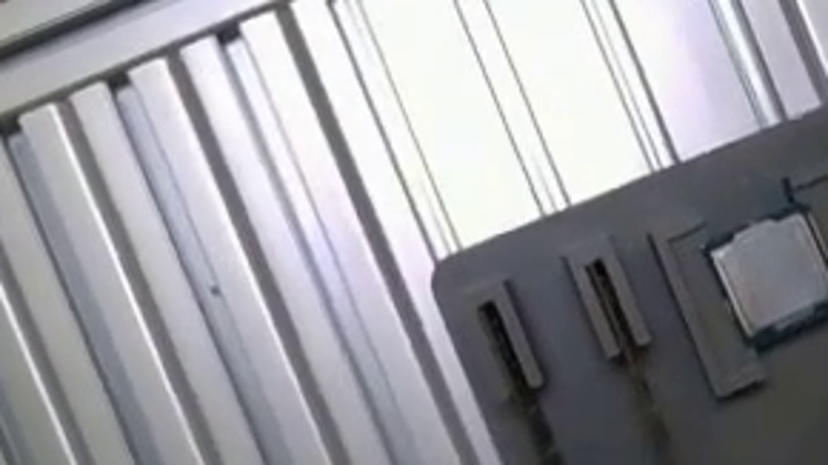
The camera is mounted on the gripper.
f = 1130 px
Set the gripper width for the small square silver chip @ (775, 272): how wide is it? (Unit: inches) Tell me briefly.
The estimated width of the small square silver chip @ (775, 272) is 1.3 inches.
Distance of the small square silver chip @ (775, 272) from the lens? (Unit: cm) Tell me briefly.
The small square silver chip @ (775, 272) has a depth from the camera of 35.9 centimeters.
